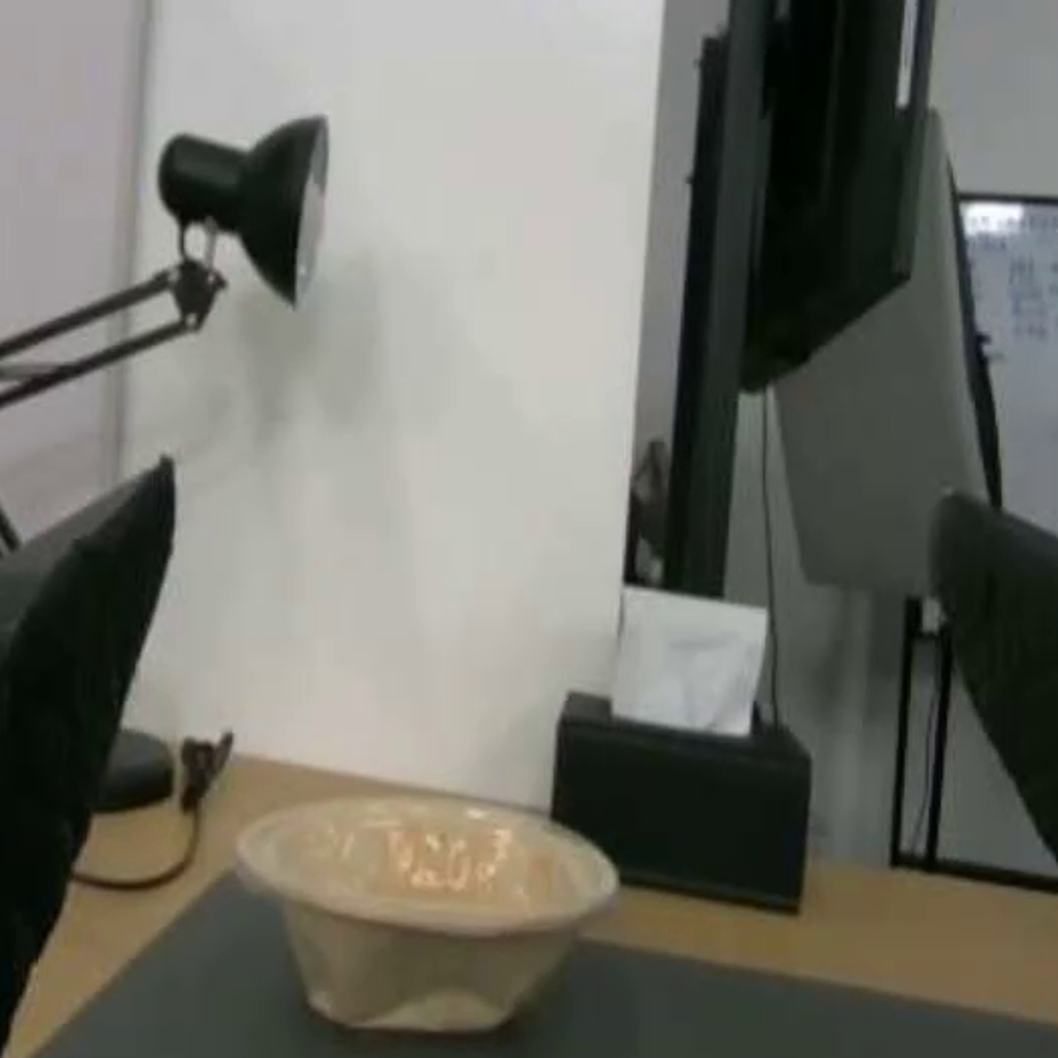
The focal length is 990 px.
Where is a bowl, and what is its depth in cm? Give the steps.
Pixel: (437, 929)
Opposite edges: (285, 915), (592, 915)
Span in pixels = 592 - 285 = 307 px
Physical span ≈ 15.9 cm
Depth = focal length × physical span / span in pixels = 990 × 15.9 / 307 = 51.3 cm
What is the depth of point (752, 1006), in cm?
60.3
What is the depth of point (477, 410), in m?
0.966
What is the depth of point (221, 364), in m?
1.005
